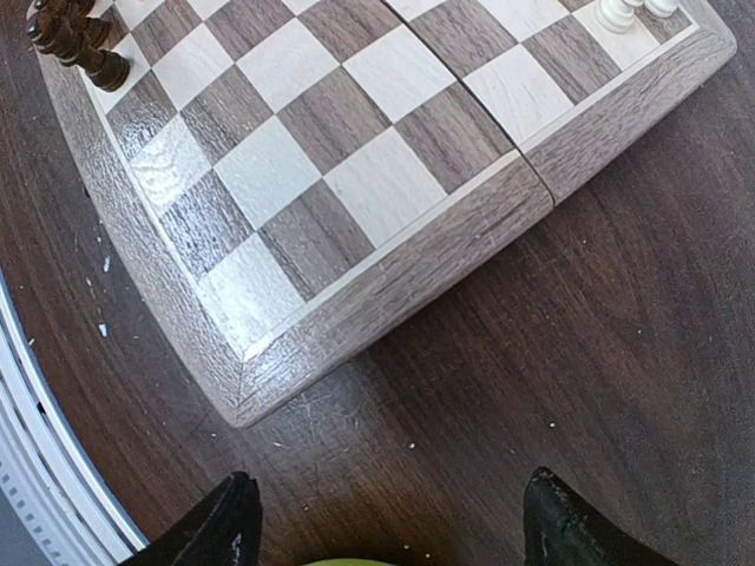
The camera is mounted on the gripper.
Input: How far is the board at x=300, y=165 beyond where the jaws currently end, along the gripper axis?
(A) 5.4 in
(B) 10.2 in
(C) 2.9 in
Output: C
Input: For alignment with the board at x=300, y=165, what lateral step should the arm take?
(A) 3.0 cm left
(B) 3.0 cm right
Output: A
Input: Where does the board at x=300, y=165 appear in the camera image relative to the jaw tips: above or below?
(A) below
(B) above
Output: B
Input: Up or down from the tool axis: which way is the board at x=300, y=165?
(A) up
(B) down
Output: A
